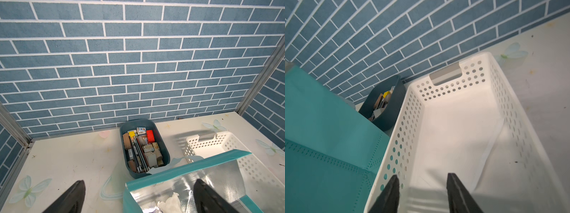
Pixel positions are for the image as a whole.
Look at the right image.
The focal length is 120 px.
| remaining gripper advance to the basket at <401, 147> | 134 millimetres |
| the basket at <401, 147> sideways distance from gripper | Left: 43 millimetres |
